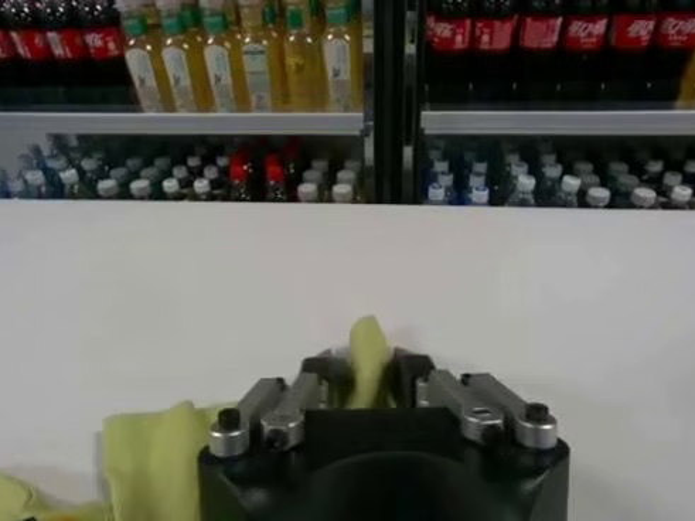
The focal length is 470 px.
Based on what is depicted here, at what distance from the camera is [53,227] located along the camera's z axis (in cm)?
36.2

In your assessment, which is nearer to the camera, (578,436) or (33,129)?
(578,436)

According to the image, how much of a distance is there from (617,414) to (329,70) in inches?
29.59

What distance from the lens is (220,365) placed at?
0.775 feet

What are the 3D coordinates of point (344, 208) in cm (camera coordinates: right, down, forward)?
(-0.2, -4.0, 36.3)

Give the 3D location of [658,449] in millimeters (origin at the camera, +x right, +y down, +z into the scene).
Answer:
(127, 77, 186)

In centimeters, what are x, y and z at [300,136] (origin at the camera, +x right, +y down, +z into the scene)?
(-10.5, -27.9, 106.4)

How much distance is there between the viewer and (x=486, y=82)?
0.81 m

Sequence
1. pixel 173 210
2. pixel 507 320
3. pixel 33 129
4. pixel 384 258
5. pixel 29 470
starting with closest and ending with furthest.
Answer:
1. pixel 29 470
2. pixel 507 320
3. pixel 384 258
4. pixel 173 210
5. pixel 33 129

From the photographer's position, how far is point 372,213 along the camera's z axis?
1.173ft

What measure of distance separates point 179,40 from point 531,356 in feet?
2.76

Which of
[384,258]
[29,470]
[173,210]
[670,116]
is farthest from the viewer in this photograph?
[670,116]

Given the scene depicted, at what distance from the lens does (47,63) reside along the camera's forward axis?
34.68 inches

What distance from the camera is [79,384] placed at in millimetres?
230

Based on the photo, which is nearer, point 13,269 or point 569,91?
point 13,269

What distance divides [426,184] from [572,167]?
31.3 centimetres

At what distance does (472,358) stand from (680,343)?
10.8 centimetres

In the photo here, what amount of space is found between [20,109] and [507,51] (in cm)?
92.4

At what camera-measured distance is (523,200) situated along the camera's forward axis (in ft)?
2.89

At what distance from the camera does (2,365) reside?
0.796ft

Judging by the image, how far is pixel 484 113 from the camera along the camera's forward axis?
0.80 metres

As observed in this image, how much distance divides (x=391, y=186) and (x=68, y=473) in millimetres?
678

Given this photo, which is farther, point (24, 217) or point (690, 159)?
point (690, 159)
